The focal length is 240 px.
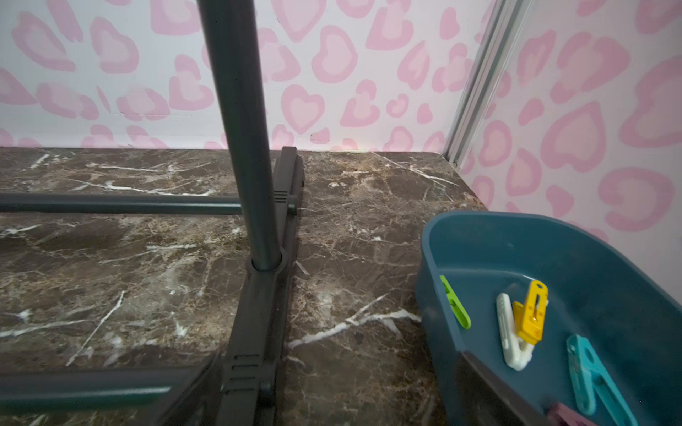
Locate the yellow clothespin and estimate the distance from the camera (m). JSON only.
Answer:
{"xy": [532, 313], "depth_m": 0.186}

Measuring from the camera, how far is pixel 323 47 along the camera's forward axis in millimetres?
362

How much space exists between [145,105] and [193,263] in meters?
0.31

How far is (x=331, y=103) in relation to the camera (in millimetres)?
412

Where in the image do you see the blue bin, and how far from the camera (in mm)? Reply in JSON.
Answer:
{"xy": [480, 221], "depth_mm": 216}

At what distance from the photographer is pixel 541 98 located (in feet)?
1.06

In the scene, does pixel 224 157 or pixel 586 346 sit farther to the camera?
pixel 224 157

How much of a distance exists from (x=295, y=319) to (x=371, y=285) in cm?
7.6

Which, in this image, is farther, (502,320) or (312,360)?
(502,320)

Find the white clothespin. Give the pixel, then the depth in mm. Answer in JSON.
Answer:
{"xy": [508, 334], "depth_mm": 190}

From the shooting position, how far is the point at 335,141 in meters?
0.45

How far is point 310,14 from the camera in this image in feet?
1.11

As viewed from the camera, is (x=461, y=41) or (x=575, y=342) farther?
(x=461, y=41)

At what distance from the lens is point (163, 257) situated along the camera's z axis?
9.25 inches

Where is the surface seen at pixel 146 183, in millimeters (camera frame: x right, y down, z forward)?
(-257, -38, 319)

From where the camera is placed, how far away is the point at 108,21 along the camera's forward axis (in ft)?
1.05

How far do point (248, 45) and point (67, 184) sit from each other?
374 millimetres

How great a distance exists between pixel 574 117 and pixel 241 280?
16.24 inches

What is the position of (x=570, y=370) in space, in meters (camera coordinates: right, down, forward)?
(0.178, 0.112, 0.182)

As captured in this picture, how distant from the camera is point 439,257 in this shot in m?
0.23
